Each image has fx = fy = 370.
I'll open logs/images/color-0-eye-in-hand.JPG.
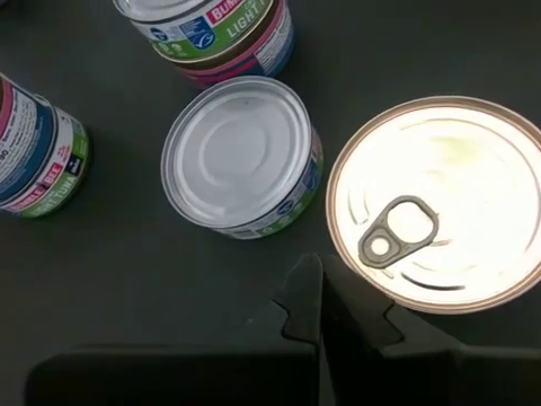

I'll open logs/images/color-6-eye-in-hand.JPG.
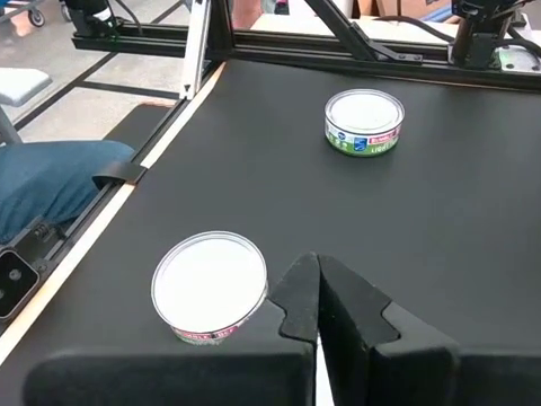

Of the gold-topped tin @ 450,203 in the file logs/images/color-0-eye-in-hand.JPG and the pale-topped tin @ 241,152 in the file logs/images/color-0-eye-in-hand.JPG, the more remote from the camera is the pale-topped tin.
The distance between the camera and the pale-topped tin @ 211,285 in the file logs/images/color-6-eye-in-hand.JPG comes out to 26.9 cm.
